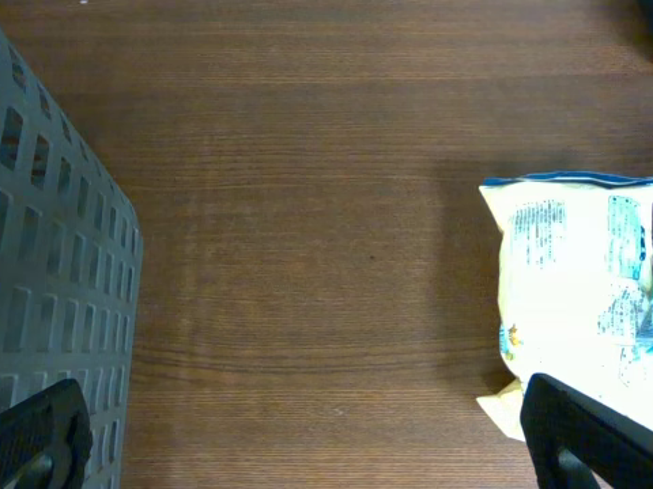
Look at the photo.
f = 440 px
> Which is farther out, the spot at (36, 421) or the spot at (506, 110)?
The spot at (506, 110) is further away.
> Could you work out the distance between the spot at (506, 110) and the spot at (36, 421)?
About 44.0 cm, straight-line.
> Tell me the distance from the viewpoint to the spot at (642, 64).
43.3 cm or so.
> Assess if the spot at (350, 97) is at a larger distance from the camera than the spot at (44, 379).
Yes
> What is the distance between the camera and the spot at (188, 295)?
37.7 cm.
